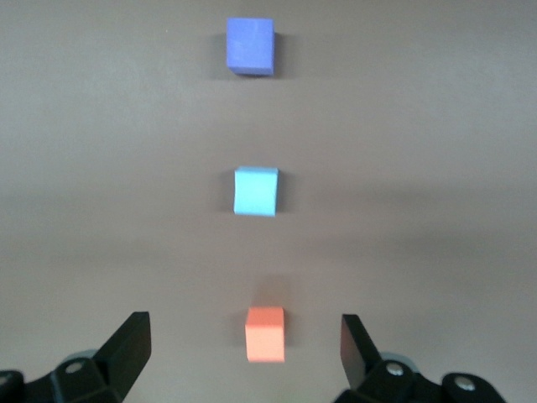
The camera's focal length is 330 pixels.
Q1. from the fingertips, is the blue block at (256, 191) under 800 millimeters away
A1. yep

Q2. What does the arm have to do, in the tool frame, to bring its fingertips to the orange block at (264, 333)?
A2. right by 4 millimeters, down by 193 millimeters, forward by 342 millimeters

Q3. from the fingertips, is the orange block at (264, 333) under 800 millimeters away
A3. yep

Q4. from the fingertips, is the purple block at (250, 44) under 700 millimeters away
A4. yep

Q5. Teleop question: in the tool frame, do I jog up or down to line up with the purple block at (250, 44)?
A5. up

